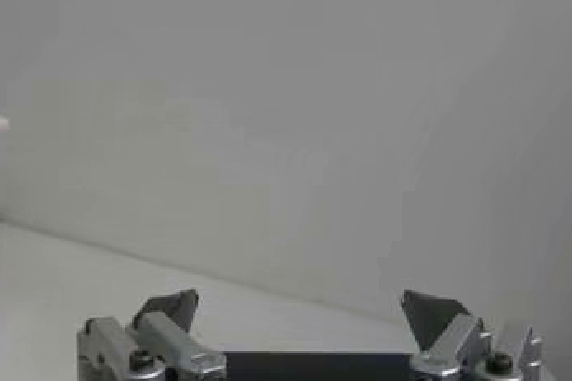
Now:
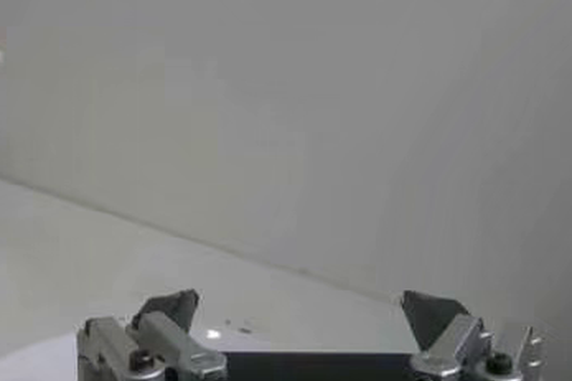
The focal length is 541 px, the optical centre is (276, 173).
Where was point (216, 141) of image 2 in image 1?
[225, 177]
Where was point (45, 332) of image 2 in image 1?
out of view
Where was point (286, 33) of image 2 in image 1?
[287, 67]
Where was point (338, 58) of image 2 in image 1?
[341, 88]
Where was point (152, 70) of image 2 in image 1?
[157, 111]
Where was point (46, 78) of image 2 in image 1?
[55, 125]
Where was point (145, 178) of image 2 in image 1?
[158, 218]
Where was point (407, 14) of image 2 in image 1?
[406, 40]
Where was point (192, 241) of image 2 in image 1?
[207, 278]
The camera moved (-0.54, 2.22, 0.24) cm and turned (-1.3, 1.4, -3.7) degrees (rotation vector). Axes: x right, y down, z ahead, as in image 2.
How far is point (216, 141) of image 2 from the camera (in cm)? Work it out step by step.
In image 1: (225, 177)
Lens distortion: small
Corrected for the turn = (225, 177) rotated by (1.3, -1.4, 3.7) degrees = (212, 161)
Shift in y = 161 − 141 = 20 px
Pixels from centre = 161 − 173 = -12 px
Depth = (focal length × move down − pixels from centre × move ahead) ÷ shift = (541 × 2.22 − (-12) × 0.24) ÷ 20 = (1201.02 − (-2.88)) ÷ 20 = 1203.9 ÷ 20 = 60.2 cm
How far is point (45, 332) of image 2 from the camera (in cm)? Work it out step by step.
In image 1: out of view, so can't triangulate
Depth by eye ≈ 38.6 cm
